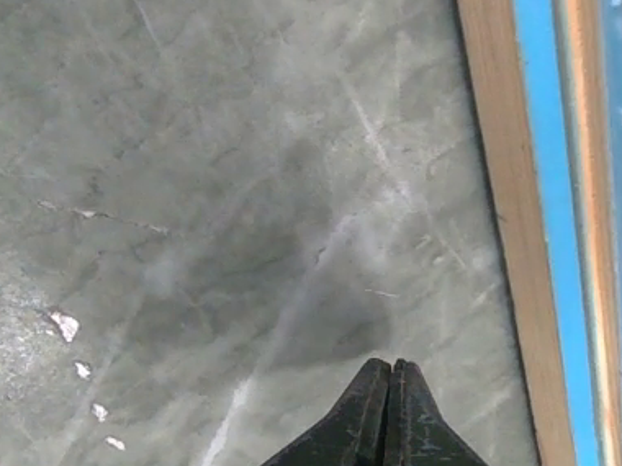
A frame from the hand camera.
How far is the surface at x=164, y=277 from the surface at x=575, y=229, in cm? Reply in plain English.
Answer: The surface at x=164, y=277 and the surface at x=575, y=229 are 8.9 centimetres apart.
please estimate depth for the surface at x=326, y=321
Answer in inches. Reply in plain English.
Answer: The surface at x=326, y=321 is at a depth of 5.9 inches.
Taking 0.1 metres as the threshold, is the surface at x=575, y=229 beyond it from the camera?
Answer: Yes
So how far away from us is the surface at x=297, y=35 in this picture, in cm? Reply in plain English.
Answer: Measured from the camera, the surface at x=297, y=35 is 12.2 centimetres away.
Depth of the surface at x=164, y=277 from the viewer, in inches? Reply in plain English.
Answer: From where the picture was taken, the surface at x=164, y=277 is about 5.3 inches away.
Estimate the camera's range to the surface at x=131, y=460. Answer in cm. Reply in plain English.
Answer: Measured from the camera, the surface at x=131, y=460 is 15.1 centimetres away.
